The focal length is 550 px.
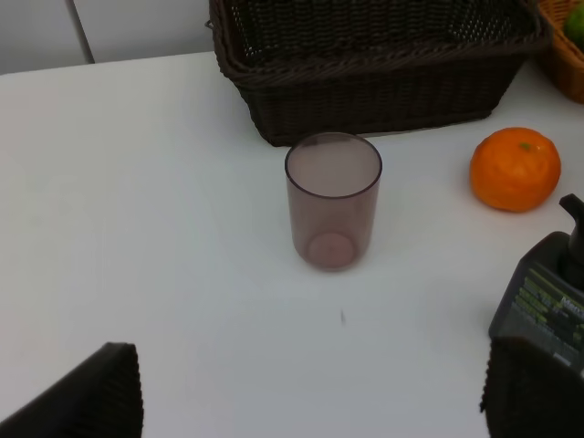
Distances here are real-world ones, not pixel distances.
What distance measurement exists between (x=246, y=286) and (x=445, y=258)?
0.166m

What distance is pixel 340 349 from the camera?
1.350 ft

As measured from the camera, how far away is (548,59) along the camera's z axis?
60.0 centimetres

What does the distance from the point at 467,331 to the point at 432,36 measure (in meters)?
0.384

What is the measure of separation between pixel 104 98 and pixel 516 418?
1.954ft

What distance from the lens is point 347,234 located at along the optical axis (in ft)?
1.348

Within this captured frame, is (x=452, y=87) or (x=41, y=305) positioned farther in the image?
(x=452, y=87)

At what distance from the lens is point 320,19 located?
24.86 inches

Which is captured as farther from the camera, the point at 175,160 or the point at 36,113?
the point at 36,113

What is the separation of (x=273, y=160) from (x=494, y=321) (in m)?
0.255

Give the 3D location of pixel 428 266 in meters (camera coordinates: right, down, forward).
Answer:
(0.112, 0.041, 0.457)

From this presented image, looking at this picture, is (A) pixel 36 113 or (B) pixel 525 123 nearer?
(B) pixel 525 123

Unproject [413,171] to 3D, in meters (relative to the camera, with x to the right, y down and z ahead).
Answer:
(0.116, -0.043, 0.528)

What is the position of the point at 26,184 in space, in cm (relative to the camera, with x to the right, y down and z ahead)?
(-25.4, -3.0, 53.4)

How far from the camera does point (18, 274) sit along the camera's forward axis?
46.6 centimetres

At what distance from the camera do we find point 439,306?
17.04 inches

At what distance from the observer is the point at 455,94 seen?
0.526 m

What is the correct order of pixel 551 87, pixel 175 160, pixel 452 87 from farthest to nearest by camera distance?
pixel 551 87, pixel 175 160, pixel 452 87

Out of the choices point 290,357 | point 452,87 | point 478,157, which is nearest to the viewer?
point 290,357

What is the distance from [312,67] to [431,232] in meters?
0.173

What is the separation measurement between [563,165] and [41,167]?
19.71 inches

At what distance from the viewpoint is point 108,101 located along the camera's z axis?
24.13 inches

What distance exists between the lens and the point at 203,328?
0.427 metres
